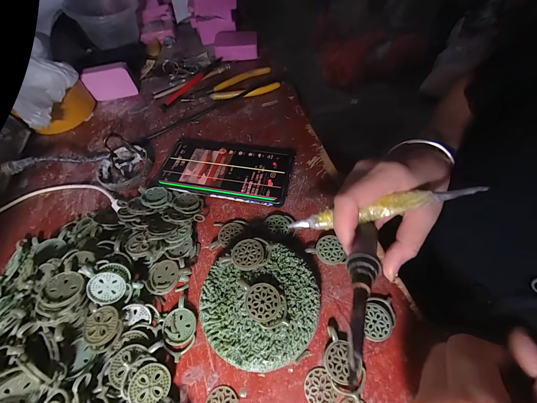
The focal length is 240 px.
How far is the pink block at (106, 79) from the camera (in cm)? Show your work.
Opposite edges: (85, 87), (135, 77)
True size across the view ≈ 8.3 cm
Size in pixels = sqrt((135 - 85)^2 + (87 - 77)^2) = 51 px
Depth = focal length * true size / size in pixels = 240 * 8.3 / 51 = 39.1 cm
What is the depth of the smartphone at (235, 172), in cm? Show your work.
Opposite edges: (163, 163), (290, 178)
True size across the view ≈ 16.1 cm
Size in pixels = sqrt((290 - 163)^2 + (178 - 163)^2) = 128 px
Depth = focal length * true size / size in pixels = 240 * 16.1 / 128 = 30.2 cm
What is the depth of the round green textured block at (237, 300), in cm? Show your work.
Opposite edges: (273, 244), (272, 371)
True size across the view ≈ 10.9 cm
Size in pixels = sqrt((273 - 272)^2 + (371 - 244)^2) = 127 px
Depth = focal length * true size / size in pixels = 240 * 10.9 / 127 = 20.6 cm
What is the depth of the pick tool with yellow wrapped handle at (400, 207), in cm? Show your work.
Opposite edges: (300, 228), (468, 188)
True size across the view ≈ 14.3 cm
Size in pixels = sqrt((468 - 300)^2 + (228 - 188)^2) = 173 px
Depth = focal length * true size / size in pixels = 240 * 14.3 / 173 = 19.8 cm
